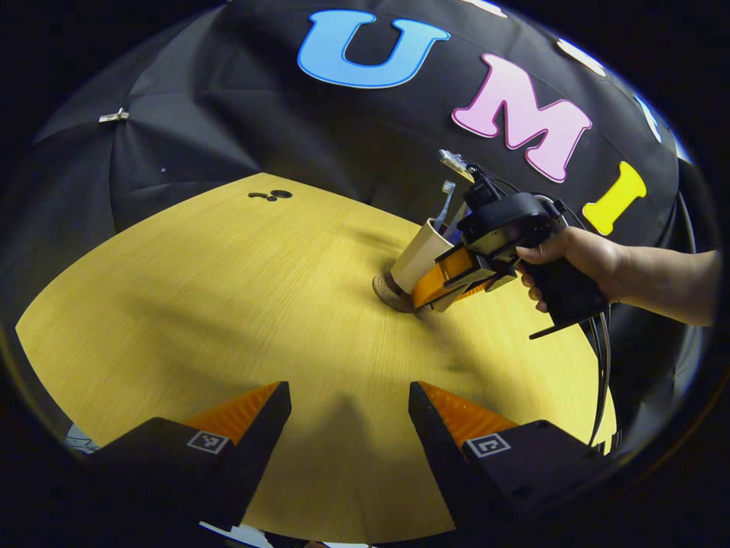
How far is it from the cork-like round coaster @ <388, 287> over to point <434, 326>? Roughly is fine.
9 centimetres
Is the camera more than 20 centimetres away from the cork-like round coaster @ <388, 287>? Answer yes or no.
yes
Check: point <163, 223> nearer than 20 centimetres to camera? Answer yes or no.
no
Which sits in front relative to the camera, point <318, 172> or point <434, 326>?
point <434, 326>
